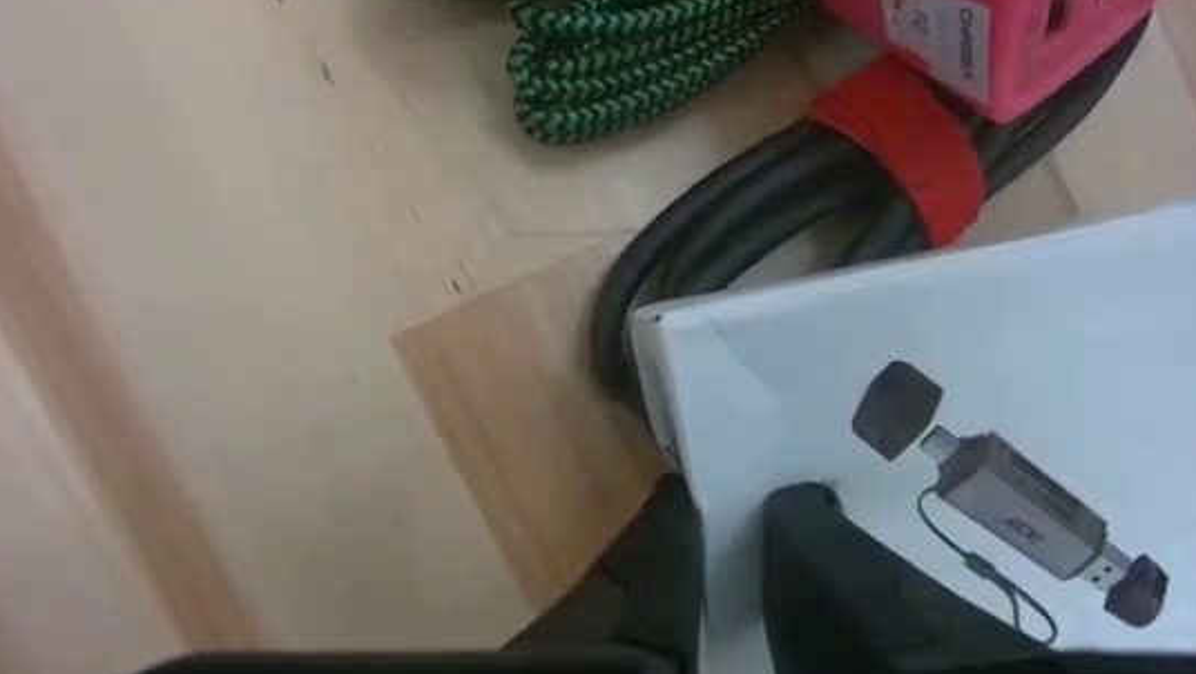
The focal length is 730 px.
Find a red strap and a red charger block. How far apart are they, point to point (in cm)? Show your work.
Red strap: at (882, 108), depth ≈ 10.9 cm
Red charger block: at (1000, 32), depth ≈ 9.0 cm
Offset in the image plane ≈ 0.9 cm
Depth offset = 10.9 − 9.0 = 1.9 cm
Straight-line distance = √(offset in the image plane² + depth offset²) = √(0.9² + 1.9²) = 2.1 cm
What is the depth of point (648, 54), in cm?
10.6
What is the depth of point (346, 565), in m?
0.096
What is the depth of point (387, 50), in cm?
10.0
